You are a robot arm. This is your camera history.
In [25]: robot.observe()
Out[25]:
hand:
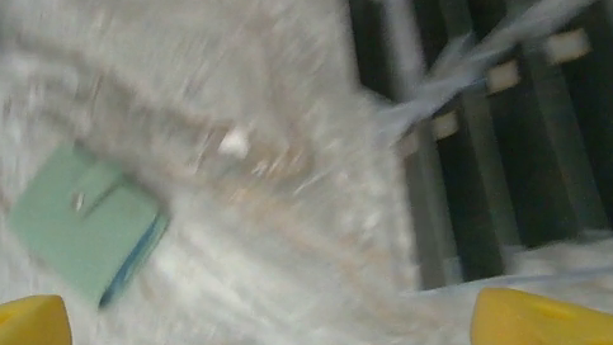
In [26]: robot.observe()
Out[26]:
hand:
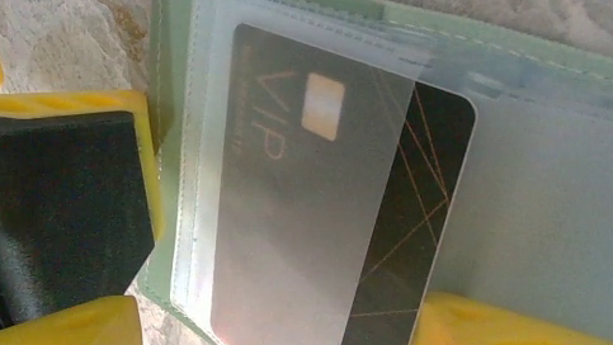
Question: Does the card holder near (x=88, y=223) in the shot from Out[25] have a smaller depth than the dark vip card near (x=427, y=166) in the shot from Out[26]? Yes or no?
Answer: no

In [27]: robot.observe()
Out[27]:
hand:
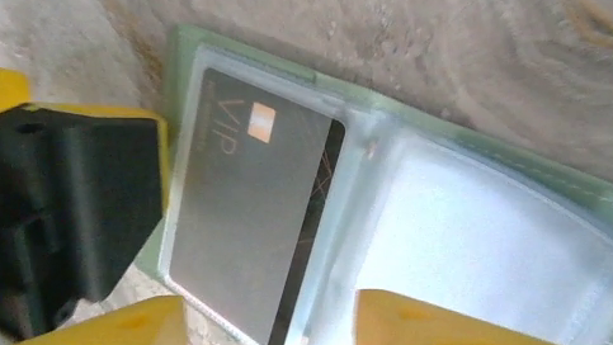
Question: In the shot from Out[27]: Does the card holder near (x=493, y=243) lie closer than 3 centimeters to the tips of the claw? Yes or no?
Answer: no

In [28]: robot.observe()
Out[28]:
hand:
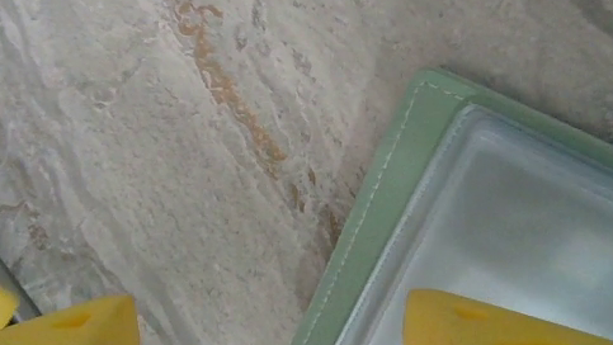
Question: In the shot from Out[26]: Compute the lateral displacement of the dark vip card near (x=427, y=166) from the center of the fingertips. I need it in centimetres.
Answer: right 2.9 centimeters

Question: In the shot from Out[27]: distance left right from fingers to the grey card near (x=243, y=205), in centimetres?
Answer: left 0.8 centimeters

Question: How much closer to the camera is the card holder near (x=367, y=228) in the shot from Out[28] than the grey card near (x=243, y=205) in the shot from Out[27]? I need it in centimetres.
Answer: 3.9 centimeters

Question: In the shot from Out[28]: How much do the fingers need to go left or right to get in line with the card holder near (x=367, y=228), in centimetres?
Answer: right 2.5 centimeters

